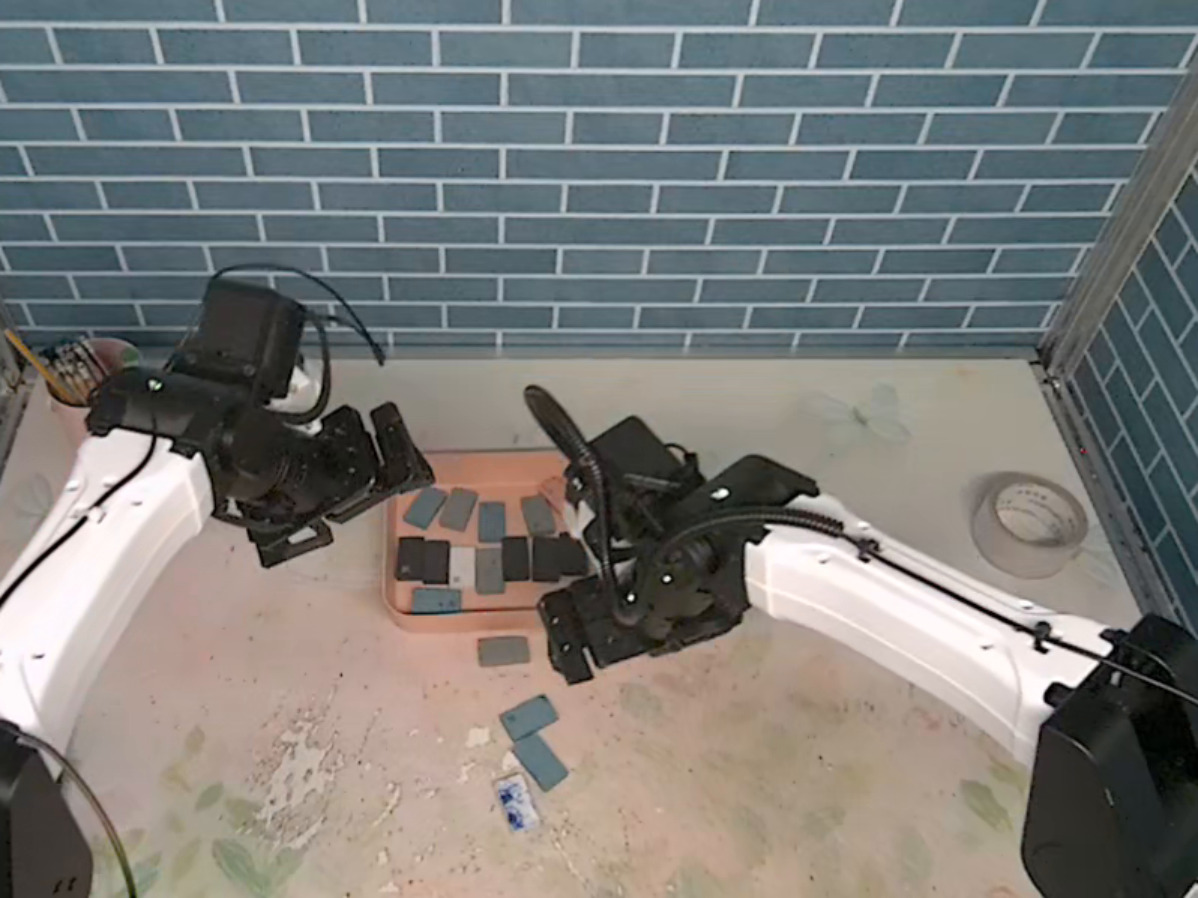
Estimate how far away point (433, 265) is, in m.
1.182
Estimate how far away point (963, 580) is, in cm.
55.6
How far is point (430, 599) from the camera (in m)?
1.029
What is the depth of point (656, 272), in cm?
118.7
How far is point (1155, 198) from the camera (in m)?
1.098
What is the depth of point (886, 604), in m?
0.558
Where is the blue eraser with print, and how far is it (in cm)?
(526, 720), 95.5 cm
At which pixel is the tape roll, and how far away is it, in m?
(1033, 509), 1.106 m
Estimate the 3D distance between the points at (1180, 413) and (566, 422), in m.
0.718
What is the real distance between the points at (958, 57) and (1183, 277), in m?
0.319
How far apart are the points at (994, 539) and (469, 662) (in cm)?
51.4
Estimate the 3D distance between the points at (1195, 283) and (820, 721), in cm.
55.6
